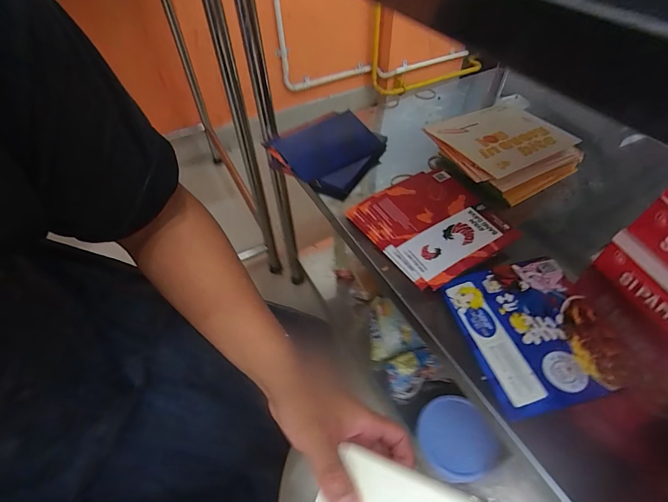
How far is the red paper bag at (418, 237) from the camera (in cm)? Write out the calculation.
Endpoints: (346, 213), (516, 236)
True span ≈ 25.5 cm
Apparent span = √((516 − 346)² + (236 − 213)²) = 172 px
Focal length ≈ 350 px
Depth = focal length × true span ÷ apparent span = 350 × 25.5 ÷ 172 = 51.9 cm
